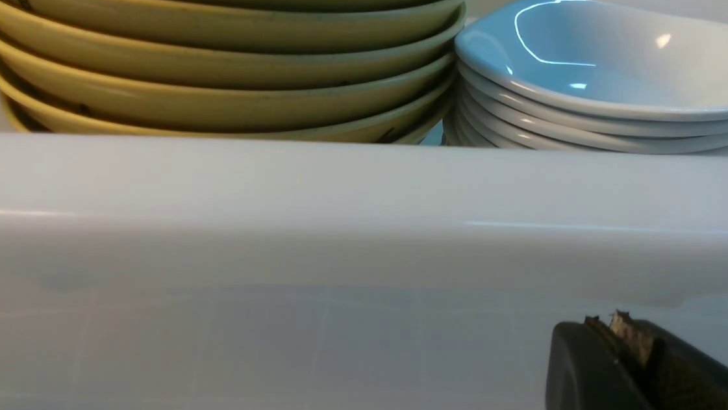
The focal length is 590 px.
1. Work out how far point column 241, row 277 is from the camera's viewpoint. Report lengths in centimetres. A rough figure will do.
~14 centimetres
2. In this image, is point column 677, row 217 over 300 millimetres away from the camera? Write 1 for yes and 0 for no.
0
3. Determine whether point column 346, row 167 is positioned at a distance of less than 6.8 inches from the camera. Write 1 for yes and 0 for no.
1
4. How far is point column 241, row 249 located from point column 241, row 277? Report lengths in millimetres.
~10 millimetres
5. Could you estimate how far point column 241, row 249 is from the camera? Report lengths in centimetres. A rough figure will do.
~13 centimetres
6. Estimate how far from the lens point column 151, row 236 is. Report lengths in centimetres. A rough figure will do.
~13 centimetres
